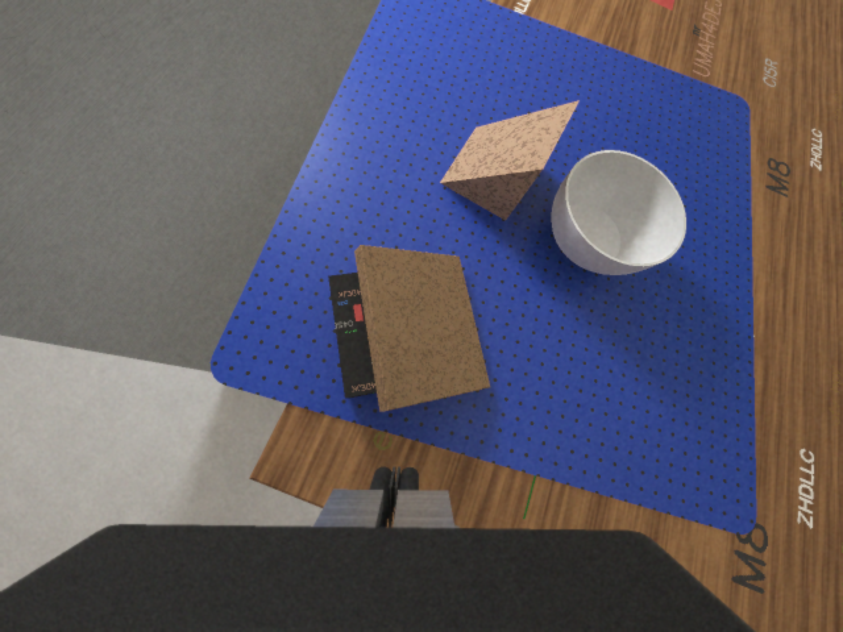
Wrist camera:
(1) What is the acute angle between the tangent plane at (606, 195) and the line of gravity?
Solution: Approximately 36 degrees
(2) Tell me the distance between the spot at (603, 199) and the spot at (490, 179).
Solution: Approximately 11.5 centimeters
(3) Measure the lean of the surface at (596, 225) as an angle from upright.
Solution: Approximately 90 degrees
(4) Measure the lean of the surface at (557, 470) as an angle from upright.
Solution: Approximately 90 degrees
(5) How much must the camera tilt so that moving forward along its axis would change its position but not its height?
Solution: Approximately 73 degrees
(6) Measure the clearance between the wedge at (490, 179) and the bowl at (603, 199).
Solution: Approximately 2.1 centimeters
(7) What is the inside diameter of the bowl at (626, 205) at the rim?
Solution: Approximately 9.4 centimeters
